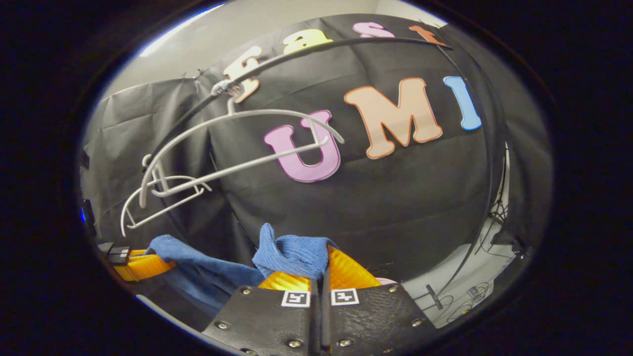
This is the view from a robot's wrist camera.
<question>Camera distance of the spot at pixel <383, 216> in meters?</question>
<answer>Approximately 0.617 m</answer>
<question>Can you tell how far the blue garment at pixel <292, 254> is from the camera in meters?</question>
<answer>Approximately 0.113 m</answer>
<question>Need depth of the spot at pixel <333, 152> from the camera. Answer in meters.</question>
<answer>Approximately 0.587 m</answer>
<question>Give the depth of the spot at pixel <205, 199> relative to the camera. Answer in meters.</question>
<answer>Approximately 0.573 m</answer>
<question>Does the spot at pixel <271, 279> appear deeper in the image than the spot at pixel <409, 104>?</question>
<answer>No</answer>
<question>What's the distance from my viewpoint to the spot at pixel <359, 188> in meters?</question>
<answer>Approximately 0.607 m</answer>
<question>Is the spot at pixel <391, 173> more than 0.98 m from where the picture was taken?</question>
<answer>No</answer>
